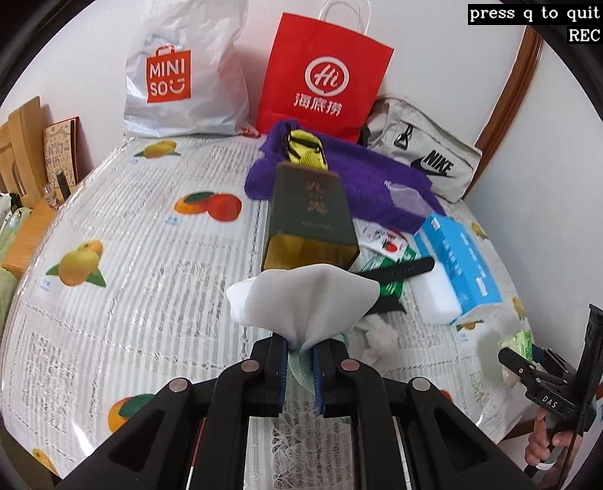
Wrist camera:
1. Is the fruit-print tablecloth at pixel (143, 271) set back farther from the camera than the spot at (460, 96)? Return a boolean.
false
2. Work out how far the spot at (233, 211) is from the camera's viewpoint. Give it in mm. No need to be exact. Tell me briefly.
265 millimeters, roughly.
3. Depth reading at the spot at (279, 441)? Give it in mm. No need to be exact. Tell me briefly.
The camera is 134 millimeters from the spot at (279, 441).
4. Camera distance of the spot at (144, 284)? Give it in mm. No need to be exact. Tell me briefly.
Roughly 179 millimeters from the viewpoint.
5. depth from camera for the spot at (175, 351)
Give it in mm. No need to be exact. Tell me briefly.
155 millimeters, roughly.
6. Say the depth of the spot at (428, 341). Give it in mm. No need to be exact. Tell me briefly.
224 millimeters from the camera.
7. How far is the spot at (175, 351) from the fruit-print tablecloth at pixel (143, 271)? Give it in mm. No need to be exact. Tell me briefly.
I'd say 85 millimeters.
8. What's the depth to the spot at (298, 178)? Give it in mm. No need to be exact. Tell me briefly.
232 millimeters from the camera.
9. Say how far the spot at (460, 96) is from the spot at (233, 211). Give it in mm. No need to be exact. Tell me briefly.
Around 741 millimeters, point to point.
